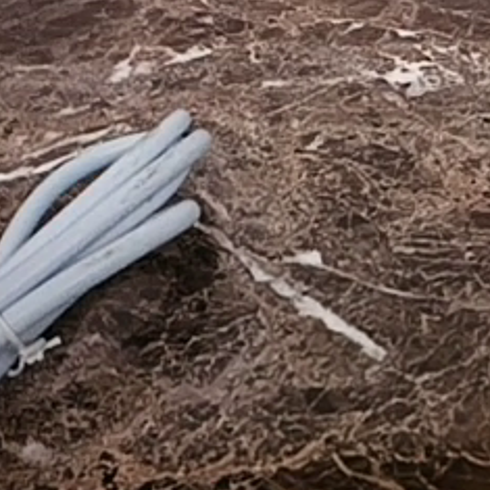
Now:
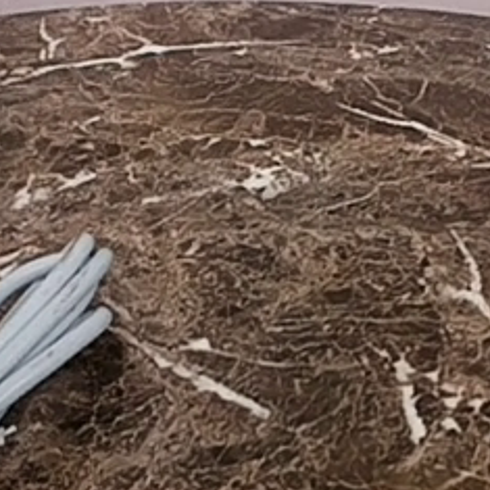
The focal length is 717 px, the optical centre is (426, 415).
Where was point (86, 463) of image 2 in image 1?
[146, 392]
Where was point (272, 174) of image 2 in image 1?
[420, 69]
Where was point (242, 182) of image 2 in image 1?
[384, 74]
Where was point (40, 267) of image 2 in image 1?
[122, 147]
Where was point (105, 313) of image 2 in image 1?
[190, 208]
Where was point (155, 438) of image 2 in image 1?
[236, 369]
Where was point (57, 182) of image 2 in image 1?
[165, 56]
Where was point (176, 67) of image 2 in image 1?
out of view
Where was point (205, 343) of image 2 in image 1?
[316, 256]
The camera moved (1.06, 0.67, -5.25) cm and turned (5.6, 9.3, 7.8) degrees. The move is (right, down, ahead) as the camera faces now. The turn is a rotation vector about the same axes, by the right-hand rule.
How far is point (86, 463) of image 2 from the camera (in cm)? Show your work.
Same point in image 1: (146, 392)
Lens distortion: too large to triangulate
Depth ≈ 21.9 cm
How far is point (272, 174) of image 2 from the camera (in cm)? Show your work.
Same point in image 1: (420, 69)
Lens distortion: too large to triangulate
Depth ≈ 33.5 cm
